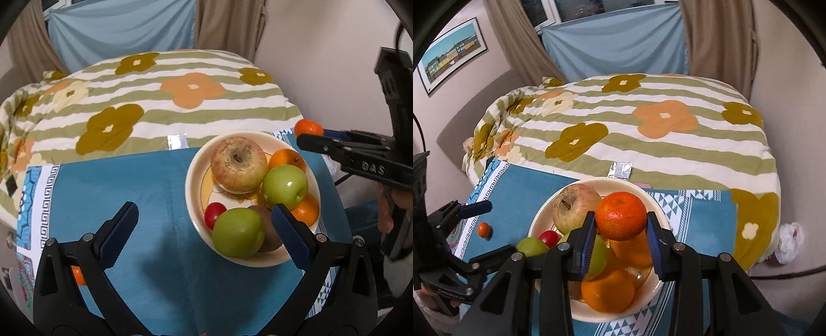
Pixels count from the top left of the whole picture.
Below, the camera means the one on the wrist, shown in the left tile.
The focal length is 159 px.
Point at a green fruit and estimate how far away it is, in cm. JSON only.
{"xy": [238, 232], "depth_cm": 12.5}
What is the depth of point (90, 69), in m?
0.733
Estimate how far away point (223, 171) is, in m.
0.177
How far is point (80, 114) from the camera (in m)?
0.538
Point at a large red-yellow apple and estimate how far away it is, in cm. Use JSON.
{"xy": [238, 164], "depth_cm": 17.5}
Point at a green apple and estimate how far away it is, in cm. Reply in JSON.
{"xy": [285, 187], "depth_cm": 14.6}
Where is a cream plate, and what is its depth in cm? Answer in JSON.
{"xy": [196, 165], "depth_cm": 20.4}
